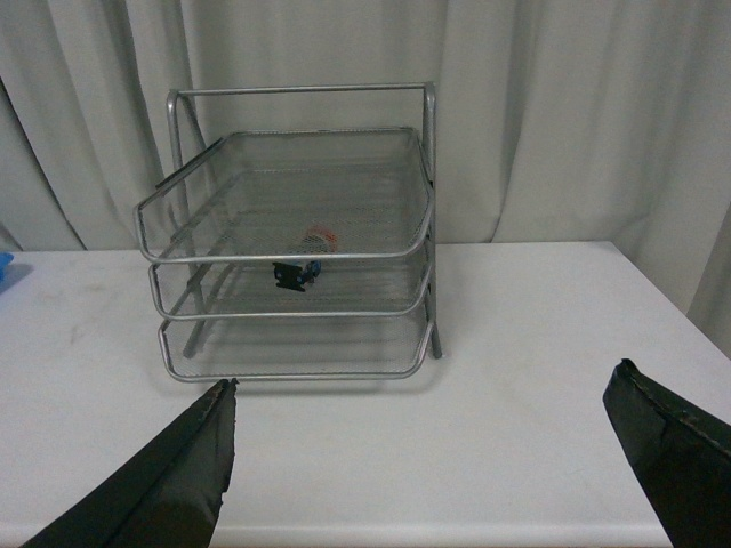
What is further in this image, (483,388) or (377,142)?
(377,142)

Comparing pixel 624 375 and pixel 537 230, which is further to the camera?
pixel 537 230

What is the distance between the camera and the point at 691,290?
2.095 feet

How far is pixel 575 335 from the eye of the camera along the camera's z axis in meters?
0.512

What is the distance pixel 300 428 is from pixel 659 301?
462 millimetres

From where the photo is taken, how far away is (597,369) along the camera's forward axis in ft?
1.525

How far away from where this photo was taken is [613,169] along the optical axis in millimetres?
625

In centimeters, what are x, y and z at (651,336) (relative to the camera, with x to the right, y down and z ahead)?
(32.1, 6.4, 50.8)

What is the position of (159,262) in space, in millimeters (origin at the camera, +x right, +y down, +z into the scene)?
(-171, -15, 376)

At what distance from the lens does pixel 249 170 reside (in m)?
0.636

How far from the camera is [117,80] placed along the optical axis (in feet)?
1.848

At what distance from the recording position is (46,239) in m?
0.708

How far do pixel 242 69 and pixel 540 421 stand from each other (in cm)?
51.5

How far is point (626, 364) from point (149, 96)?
0.630 meters

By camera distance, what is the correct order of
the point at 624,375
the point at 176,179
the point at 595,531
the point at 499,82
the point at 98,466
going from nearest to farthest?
the point at 624,375
the point at 595,531
the point at 98,466
the point at 176,179
the point at 499,82

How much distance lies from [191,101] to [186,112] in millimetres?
40

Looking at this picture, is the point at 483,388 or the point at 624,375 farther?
the point at 483,388

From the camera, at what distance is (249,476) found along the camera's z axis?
0.372 m

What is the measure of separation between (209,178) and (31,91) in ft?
0.867

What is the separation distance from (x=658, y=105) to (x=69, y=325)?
0.793 metres

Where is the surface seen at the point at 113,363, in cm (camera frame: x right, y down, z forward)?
(-27.8, 9.3, 49.7)

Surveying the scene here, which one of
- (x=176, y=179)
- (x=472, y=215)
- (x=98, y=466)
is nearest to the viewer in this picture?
(x=98, y=466)

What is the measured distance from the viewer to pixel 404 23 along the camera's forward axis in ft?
1.755
